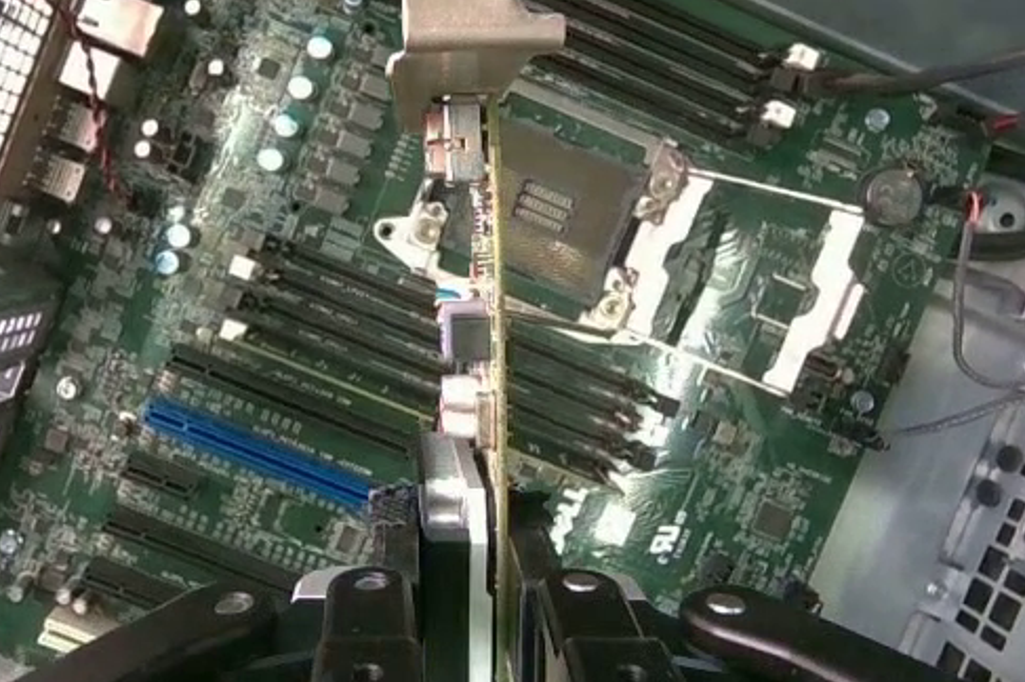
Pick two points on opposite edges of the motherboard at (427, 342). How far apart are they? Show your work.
Physical size ≈ 29.9 cm
Edge pixels: (43, 216), (849, 480)
Apparent size = sqrt((849 - 43)^2 + (480 - 216)^2) = 848 px
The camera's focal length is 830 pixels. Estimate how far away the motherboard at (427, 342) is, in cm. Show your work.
Depth = focal length * physical size / apparent size = 830 * 29.9 / 848 = 29.3 cm
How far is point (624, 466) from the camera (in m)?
0.29
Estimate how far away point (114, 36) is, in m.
0.25
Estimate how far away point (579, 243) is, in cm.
28.8
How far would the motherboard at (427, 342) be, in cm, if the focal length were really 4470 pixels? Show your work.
Depth = focal length * physical size / apparent size = 4470 * 29.9 / 848 = 157.6 cm
